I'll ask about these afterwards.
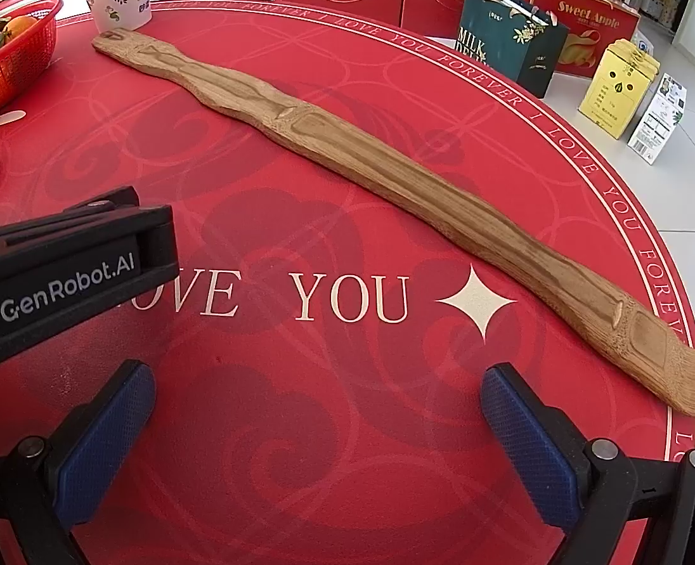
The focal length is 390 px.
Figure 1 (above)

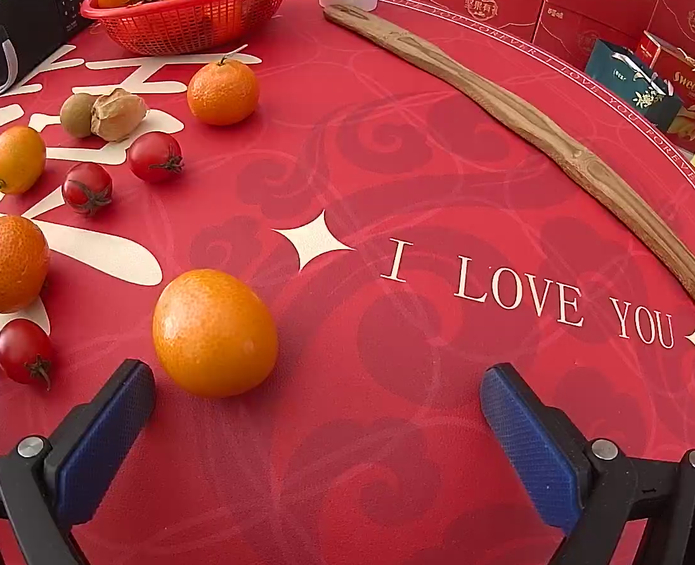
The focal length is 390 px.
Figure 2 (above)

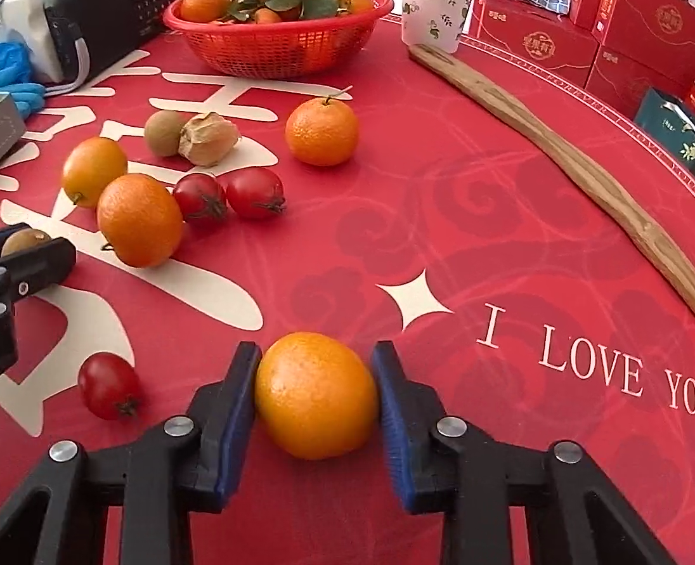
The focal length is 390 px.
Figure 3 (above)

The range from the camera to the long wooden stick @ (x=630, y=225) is 6.9 in.
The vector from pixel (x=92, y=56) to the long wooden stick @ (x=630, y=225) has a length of 16.0 in.
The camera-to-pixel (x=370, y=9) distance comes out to 8.2 in.
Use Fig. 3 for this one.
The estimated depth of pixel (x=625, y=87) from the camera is 36.8 in.
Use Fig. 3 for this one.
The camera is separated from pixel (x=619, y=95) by 38.0 in.
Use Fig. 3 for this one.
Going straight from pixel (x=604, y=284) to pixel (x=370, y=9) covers 8.4 in.
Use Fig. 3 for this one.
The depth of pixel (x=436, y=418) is 3.4 in.
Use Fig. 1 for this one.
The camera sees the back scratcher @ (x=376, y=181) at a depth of 5.9 in.
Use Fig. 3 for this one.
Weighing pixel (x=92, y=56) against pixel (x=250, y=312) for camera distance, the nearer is pixel (x=250, y=312).
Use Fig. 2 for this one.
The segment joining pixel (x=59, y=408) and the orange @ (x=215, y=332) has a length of 2.8 in.
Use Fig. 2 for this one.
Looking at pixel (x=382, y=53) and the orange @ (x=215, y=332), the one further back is pixel (x=382, y=53).
